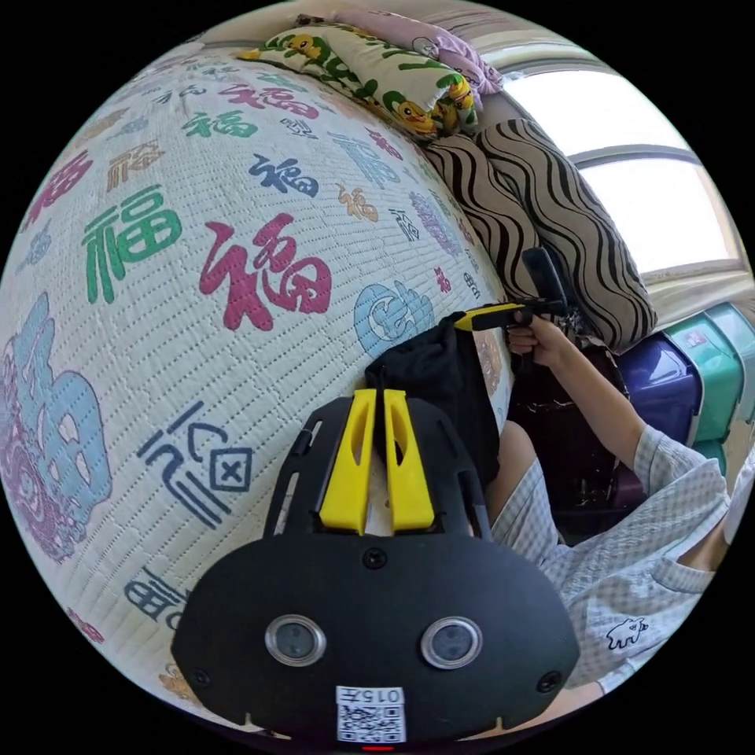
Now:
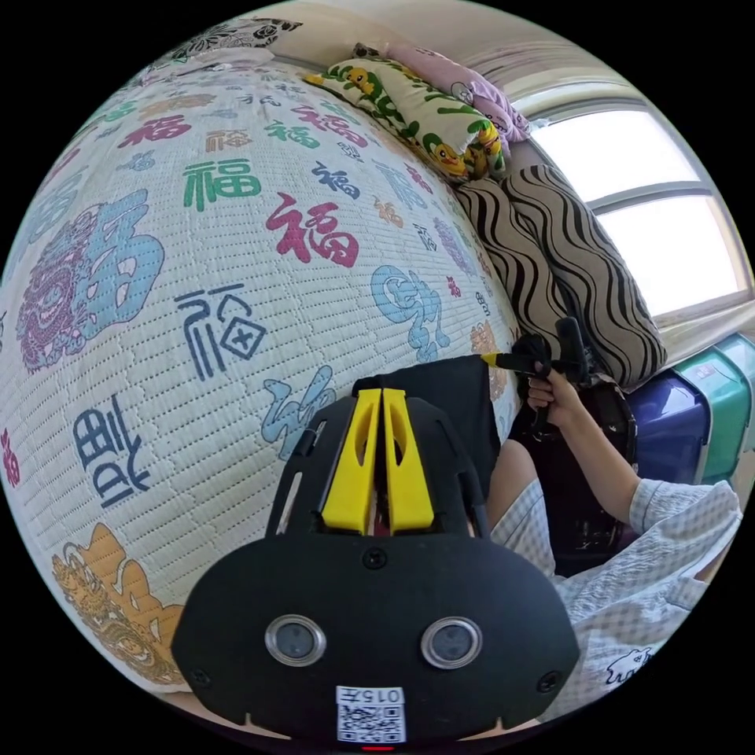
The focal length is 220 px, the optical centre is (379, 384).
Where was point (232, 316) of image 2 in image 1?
[208, 450]
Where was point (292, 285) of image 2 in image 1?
[261, 374]
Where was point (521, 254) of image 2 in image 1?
[504, 216]
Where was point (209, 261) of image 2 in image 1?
[148, 384]
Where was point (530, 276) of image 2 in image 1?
[515, 239]
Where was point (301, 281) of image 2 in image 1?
[270, 363]
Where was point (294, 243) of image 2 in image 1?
[245, 304]
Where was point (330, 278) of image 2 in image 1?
[305, 341]
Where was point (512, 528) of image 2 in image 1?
[516, 511]
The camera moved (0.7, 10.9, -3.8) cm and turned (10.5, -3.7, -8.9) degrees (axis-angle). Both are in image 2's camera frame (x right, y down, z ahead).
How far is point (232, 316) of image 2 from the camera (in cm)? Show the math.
Same point in image 1: (208, 450)
Lens distortion: too large to triangulate
Depth by eye ≈ 16.1 cm
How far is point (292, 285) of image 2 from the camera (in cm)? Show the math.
Same point in image 1: (261, 374)
Lens distortion: too large to triangulate
Depth by eye ≈ 20.2 cm
